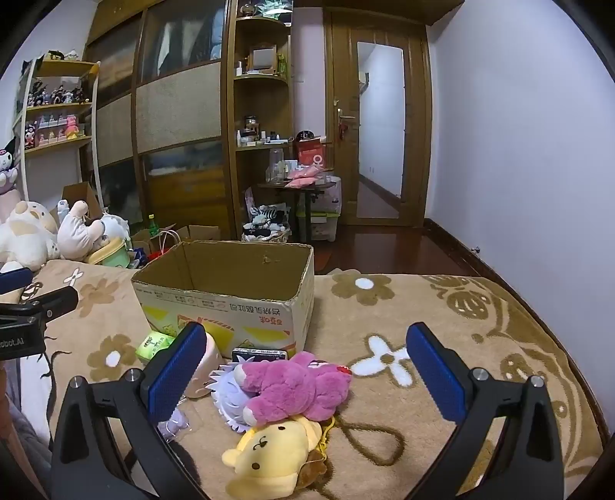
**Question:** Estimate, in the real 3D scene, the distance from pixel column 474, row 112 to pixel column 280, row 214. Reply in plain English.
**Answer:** roughly 1.53 meters

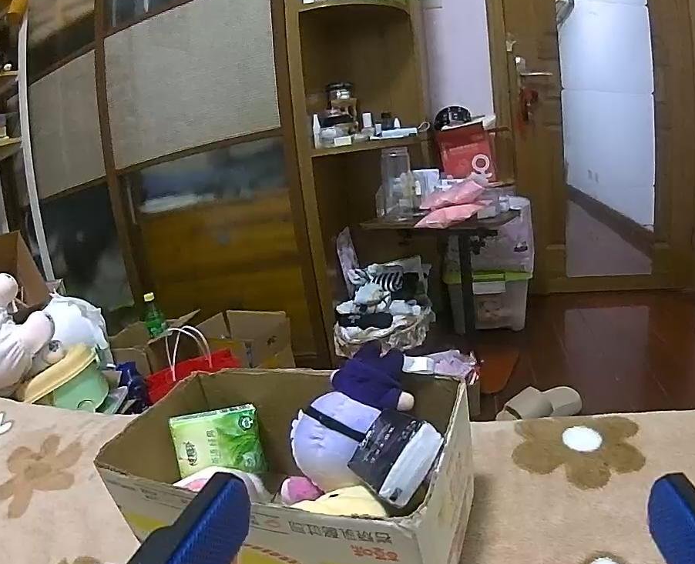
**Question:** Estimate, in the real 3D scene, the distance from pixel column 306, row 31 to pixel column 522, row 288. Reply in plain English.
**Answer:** roughly 1.07 meters

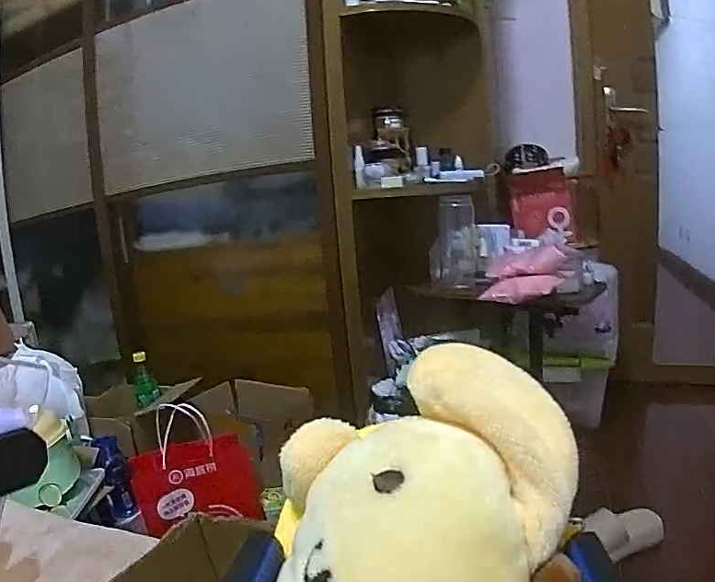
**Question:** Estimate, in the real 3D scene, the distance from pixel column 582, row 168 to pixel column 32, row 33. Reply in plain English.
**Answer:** roughly 1.80 meters

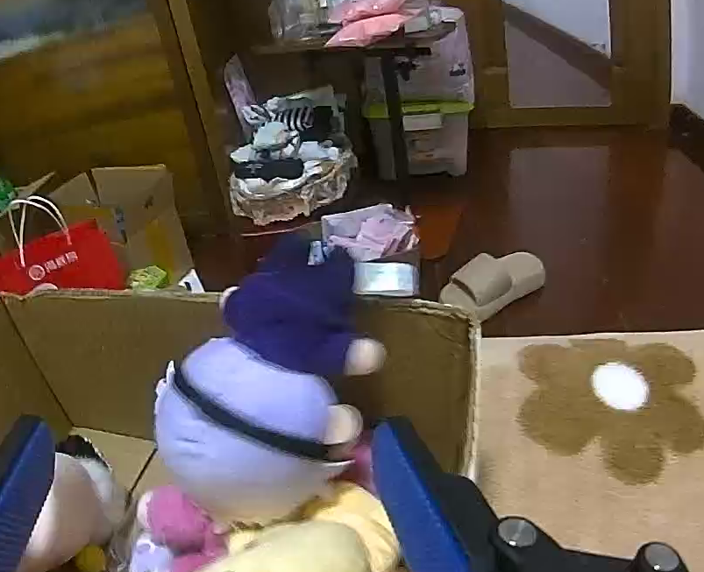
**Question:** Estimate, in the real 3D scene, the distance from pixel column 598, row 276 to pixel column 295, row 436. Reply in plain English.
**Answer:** roughly 1.11 meters

